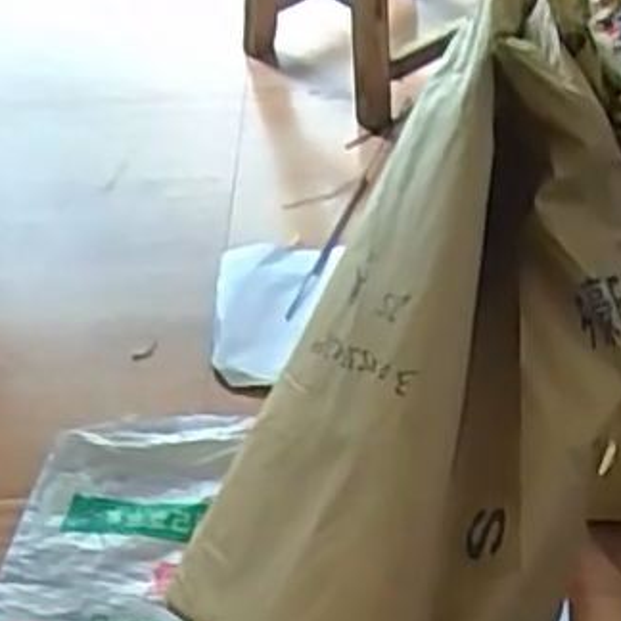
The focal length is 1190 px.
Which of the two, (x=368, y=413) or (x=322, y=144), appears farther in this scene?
(x=322, y=144)

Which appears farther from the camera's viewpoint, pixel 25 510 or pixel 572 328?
pixel 25 510

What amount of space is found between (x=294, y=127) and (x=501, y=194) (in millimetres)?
1103

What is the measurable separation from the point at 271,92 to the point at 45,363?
851 millimetres

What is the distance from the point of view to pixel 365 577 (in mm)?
988

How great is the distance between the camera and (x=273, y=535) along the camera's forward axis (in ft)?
3.496

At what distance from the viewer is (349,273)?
113.1cm

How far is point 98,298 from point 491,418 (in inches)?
33.72

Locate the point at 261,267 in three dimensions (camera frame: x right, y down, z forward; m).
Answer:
(-0.072, -0.063, 1.832)

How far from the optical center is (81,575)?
4.517ft

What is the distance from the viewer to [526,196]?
119.2 cm

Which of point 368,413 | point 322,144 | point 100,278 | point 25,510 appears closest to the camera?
point 368,413

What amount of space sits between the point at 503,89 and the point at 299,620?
0.525 metres

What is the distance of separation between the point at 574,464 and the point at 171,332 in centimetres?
78.3

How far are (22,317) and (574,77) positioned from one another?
1001 mm

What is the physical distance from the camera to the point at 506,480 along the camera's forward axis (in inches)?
42.24

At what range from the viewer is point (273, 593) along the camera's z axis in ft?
3.350

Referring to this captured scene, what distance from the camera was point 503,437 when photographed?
1.098 m

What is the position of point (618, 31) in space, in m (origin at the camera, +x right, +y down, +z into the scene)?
(0.308, -0.278, 1.193)

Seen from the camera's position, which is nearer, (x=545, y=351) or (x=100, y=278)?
(x=545, y=351)

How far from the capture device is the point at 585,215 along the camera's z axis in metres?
1.118

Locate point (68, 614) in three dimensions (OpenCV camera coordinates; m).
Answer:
(-0.271, 0.341, 1.340)

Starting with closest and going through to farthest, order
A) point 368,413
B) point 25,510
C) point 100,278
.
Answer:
point 368,413, point 25,510, point 100,278
